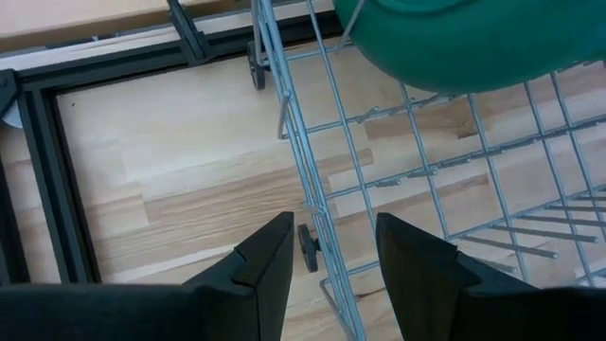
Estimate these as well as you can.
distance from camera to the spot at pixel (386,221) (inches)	3.8
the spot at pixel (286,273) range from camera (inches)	3.6
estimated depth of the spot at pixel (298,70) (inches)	12.2
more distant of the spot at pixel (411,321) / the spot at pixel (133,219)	spot at pixel (133,219)
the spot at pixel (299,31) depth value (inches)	11.9
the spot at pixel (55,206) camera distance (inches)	10.0
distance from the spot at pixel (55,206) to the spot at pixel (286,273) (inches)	10.4
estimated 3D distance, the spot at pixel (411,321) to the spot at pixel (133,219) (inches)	10.7
